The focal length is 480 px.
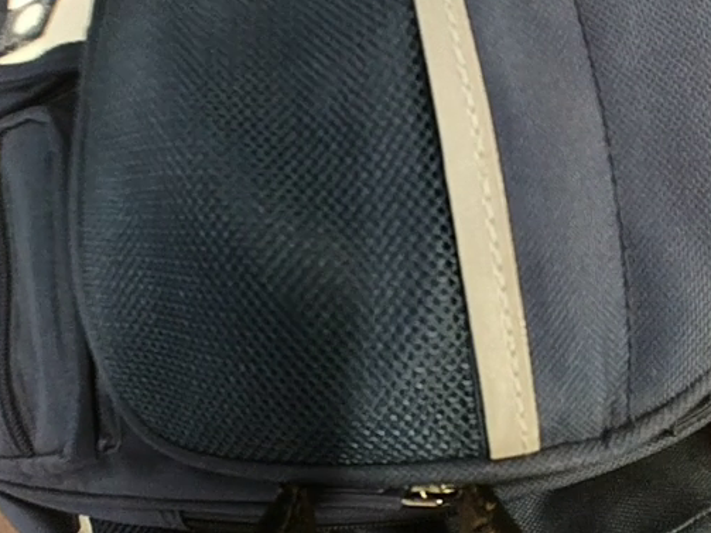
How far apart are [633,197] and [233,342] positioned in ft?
0.264

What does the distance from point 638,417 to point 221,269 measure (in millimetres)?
86

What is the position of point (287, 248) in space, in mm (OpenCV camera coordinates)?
(-13, -3, 87)

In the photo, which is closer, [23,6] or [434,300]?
[434,300]

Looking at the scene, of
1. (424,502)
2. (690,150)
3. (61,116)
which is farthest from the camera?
(61,116)

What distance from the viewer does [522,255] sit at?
77 millimetres

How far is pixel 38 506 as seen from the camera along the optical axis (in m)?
0.159

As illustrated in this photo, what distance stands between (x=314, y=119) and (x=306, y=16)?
2.3cm

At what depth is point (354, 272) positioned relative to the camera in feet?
0.276

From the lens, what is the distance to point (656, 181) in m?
0.072

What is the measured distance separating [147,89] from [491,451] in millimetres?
107

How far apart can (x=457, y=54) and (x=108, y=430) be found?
127 millimetres

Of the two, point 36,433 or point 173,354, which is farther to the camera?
point 36,433

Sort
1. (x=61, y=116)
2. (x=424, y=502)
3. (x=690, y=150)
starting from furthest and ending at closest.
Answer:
1. (x=61, y=116)
2. (x=424, y=502)
3. (x=690, y=150)

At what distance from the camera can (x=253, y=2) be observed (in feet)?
0.302

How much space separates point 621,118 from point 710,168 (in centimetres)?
1.9

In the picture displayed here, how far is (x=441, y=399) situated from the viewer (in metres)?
0.081

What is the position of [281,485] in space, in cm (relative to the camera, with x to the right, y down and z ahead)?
(-1.6, 4.6, 9.2)

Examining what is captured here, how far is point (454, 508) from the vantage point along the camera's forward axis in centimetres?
8.8

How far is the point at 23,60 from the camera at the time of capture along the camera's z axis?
12.8cm

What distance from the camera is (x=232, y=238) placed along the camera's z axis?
9.1 cm

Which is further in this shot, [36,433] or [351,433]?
[36,433]

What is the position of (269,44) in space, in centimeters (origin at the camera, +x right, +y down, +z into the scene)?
(-1.8, -4.6, 9.0)
